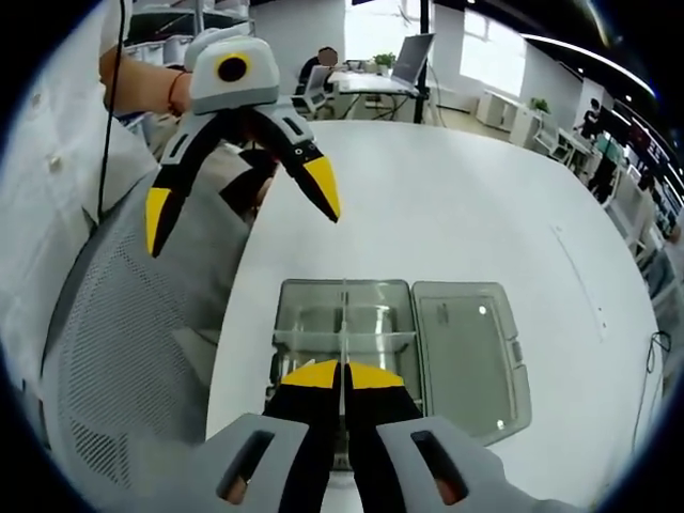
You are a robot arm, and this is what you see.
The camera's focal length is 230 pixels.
extra depth of the spot at pixel (317, 118) over the plastic box at (282, 321) (inches): 96
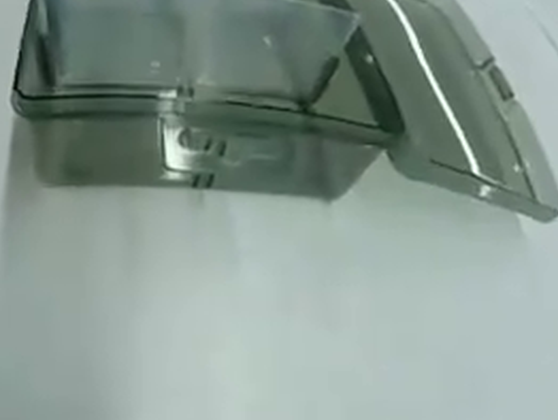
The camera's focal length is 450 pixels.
extra depth of the spot at pixel (122, 69) over the spot at pixel (199, 116) (inches): 2
